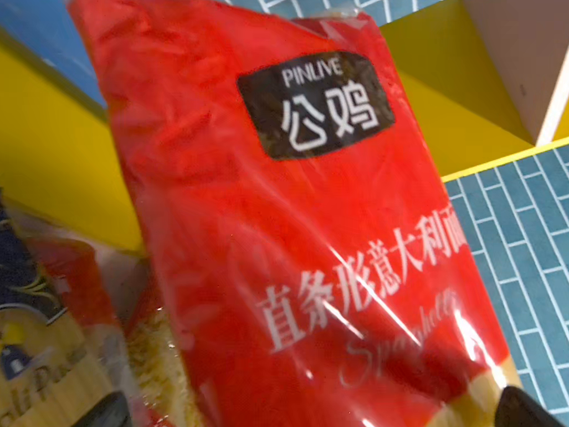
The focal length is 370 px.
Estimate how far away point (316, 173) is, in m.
0.091
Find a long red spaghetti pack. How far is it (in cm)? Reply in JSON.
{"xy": [280, 201], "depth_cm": 8.5}
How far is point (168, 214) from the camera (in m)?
0.079
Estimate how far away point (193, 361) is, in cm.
7.8
